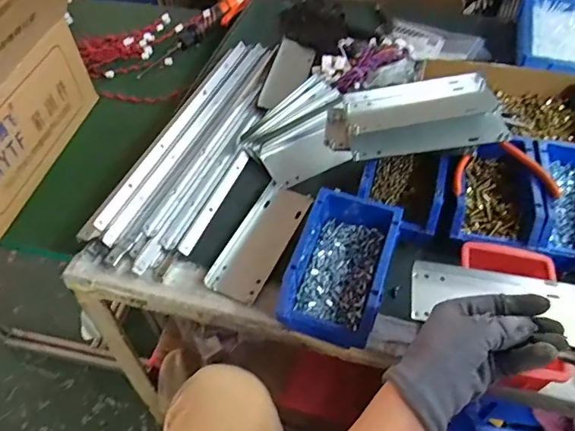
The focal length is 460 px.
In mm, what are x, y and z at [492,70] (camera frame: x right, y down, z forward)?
(325, -230, 734)

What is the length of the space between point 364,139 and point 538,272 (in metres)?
0.25

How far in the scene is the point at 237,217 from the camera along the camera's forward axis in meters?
0.62

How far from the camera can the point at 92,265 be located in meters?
0.56

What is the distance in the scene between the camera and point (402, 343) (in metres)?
0.51

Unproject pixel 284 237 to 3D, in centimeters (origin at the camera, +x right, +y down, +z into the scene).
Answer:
(-0.4, 2.8, 58.8)

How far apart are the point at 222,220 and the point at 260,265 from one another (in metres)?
0.09

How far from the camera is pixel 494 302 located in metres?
0.41

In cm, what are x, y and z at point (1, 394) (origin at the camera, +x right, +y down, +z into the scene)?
(-74.4, 46.5, 120.4)

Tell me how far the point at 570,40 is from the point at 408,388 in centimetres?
71.7

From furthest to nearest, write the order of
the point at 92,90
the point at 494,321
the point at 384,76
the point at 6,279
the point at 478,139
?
1. the point at 6,279
2. the point at 92,90
3. the point at 384,76
4. the point at 478,139
5. the point at 494,321

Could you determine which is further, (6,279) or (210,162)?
(6,279)

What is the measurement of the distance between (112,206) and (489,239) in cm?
45.5

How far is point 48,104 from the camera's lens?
0.74 meters

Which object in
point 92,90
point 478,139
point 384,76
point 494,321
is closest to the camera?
point 494,321

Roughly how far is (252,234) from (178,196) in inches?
4.39

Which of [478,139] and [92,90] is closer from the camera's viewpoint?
[478,139]

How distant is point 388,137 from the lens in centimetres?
55.0

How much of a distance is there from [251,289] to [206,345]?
0.28m

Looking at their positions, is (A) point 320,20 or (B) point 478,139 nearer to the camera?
(B) point 478,139

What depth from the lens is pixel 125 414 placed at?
116.7 cm

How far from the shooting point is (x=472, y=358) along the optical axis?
0.36 metres

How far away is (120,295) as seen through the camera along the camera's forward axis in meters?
0.55
